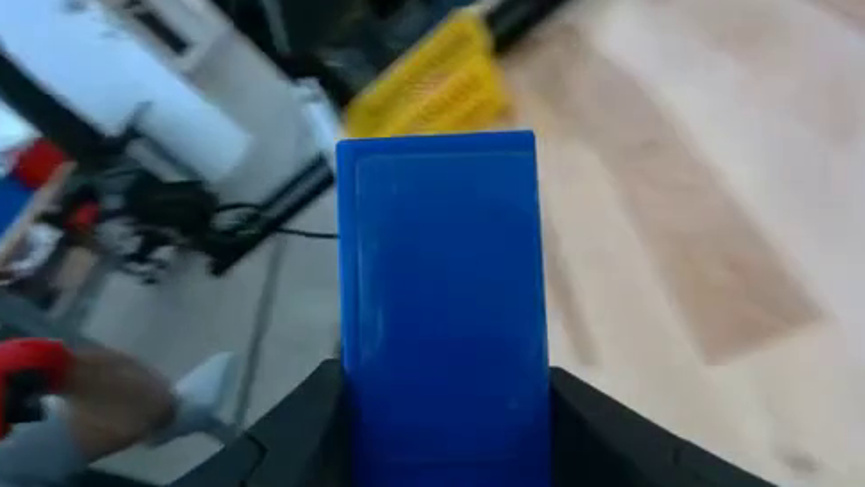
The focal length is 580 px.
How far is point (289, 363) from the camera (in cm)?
211.1
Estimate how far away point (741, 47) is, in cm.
33.5
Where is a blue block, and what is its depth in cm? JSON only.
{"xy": [439, 222], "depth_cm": 9.9}
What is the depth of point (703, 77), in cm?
34.2
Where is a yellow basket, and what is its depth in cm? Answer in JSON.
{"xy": [439, 93], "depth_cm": 46.7}
